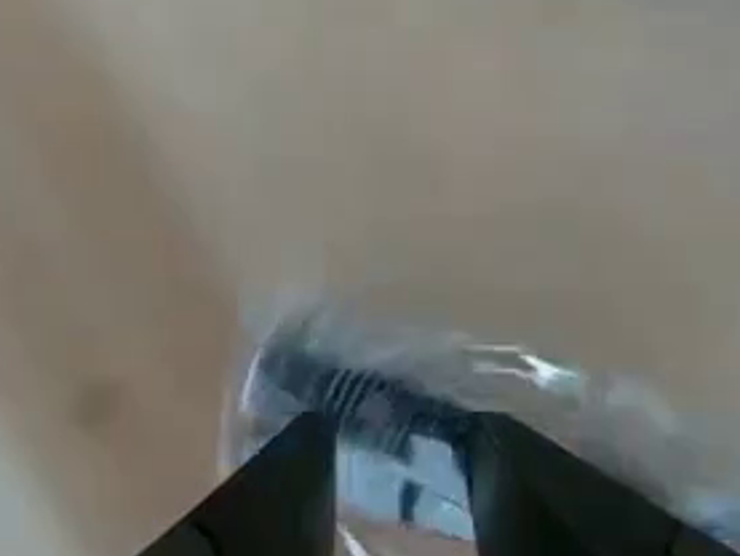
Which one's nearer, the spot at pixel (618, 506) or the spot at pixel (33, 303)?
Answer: spot at pixel (618, 506)
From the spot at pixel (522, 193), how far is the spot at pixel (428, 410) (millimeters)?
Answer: 29
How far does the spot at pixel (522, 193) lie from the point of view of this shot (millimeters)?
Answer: 101
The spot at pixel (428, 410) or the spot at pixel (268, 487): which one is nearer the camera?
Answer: spot at pixel (268, 487)
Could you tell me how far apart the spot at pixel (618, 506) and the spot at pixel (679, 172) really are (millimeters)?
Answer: 40
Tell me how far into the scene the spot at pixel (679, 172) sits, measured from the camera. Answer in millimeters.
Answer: 99
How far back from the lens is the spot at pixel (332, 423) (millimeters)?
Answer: 99
